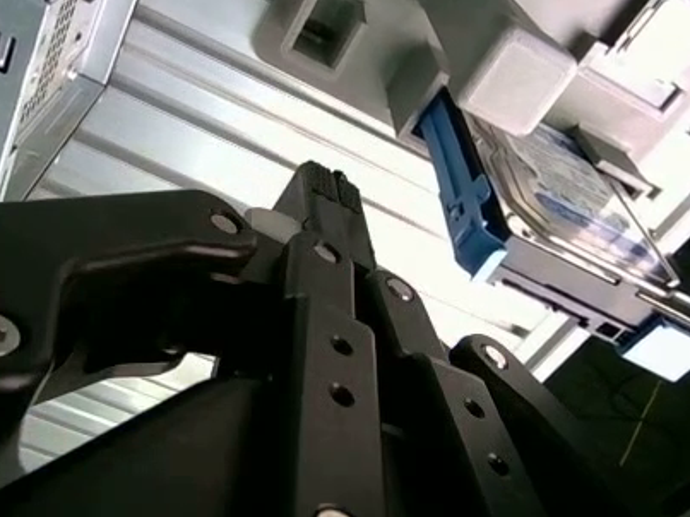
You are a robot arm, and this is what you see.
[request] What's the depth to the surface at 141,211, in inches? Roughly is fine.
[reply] 4 in from the camera.
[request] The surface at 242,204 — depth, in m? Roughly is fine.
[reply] That's 0.40 m.
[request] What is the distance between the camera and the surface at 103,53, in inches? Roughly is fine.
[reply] It's about 13 in away.
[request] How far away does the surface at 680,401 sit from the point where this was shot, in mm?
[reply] I'd say 1652 mm.
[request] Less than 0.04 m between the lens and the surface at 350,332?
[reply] no
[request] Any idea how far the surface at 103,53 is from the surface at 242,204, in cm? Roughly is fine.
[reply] Around 12 cm, point to point.
